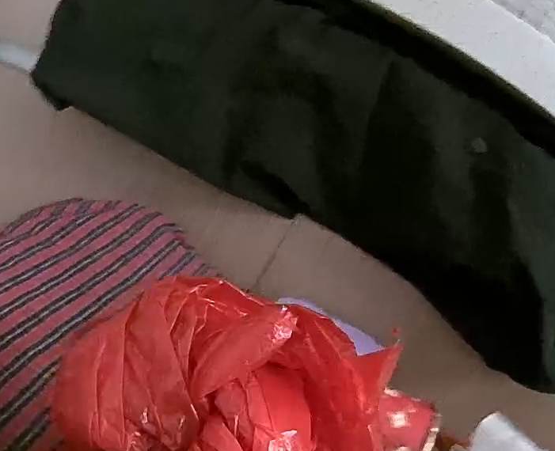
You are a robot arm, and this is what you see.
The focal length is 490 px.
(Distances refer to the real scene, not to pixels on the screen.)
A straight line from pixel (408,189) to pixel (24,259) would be 0.29 m long.
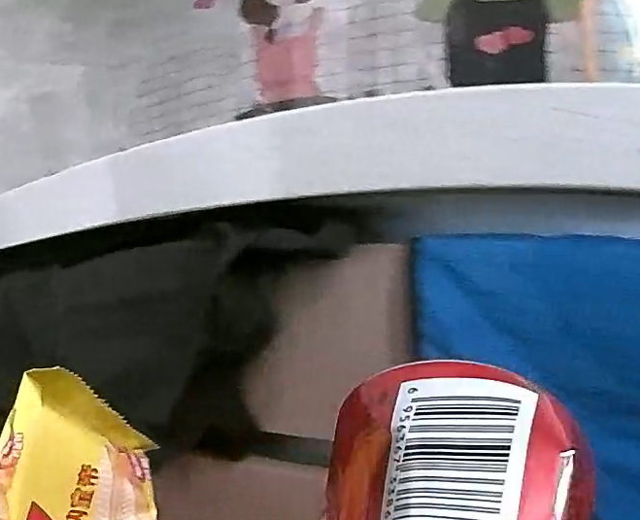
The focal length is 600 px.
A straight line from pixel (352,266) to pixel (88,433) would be 0.22 m long.
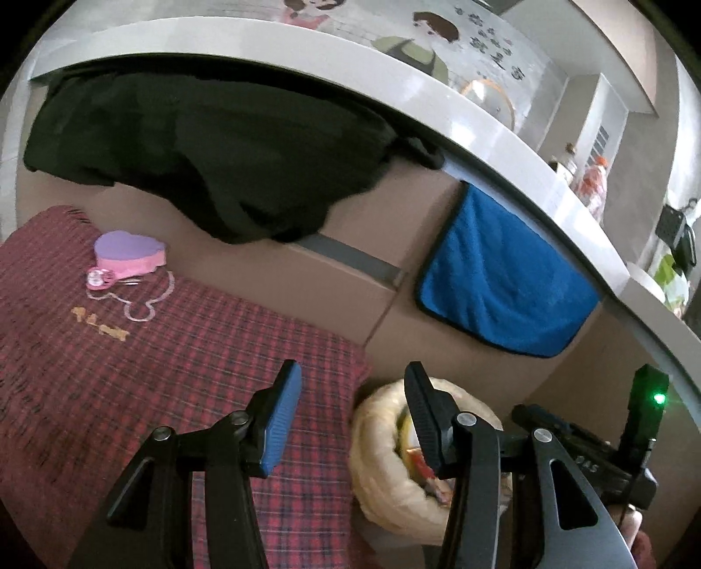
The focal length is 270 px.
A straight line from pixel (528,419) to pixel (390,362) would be 0.24 m long.
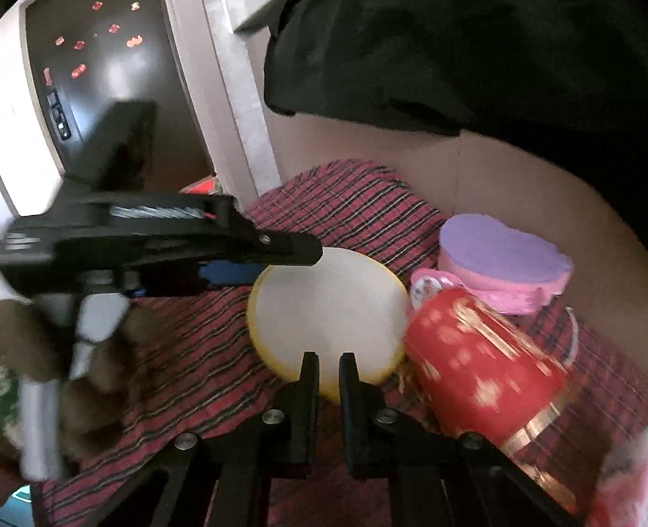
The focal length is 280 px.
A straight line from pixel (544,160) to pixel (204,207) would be 0.21 m long.
